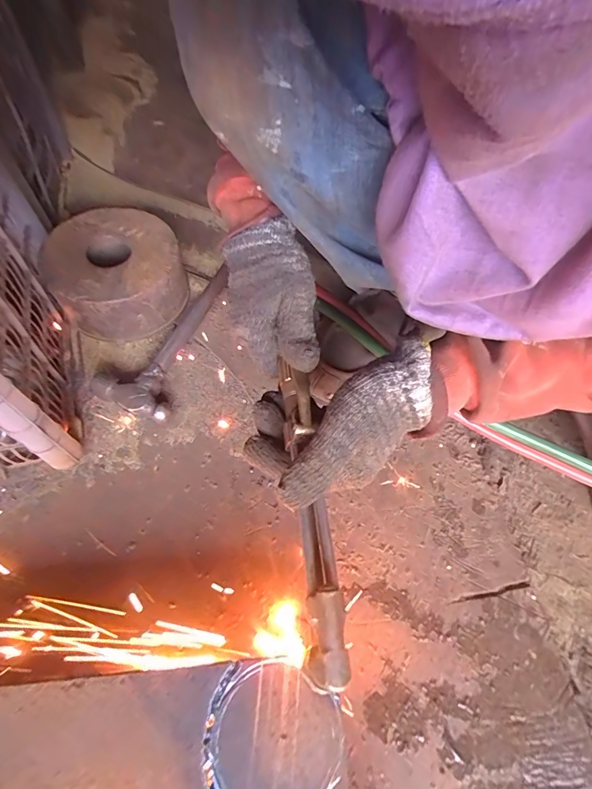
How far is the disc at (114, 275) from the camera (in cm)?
54.4
